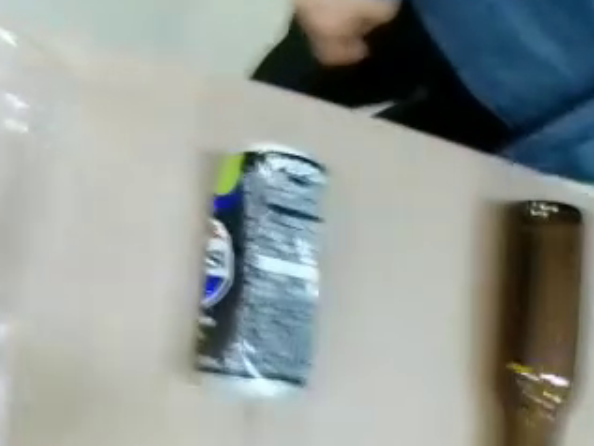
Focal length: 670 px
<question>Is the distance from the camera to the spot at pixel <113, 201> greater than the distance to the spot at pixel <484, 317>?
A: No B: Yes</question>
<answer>A</answer>
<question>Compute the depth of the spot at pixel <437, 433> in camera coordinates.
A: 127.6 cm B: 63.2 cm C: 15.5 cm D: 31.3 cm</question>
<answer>D</answer>
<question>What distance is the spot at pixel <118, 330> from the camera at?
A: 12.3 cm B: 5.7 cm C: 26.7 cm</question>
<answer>C</answer>
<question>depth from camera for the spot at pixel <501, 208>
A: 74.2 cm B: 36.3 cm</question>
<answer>B</answer>
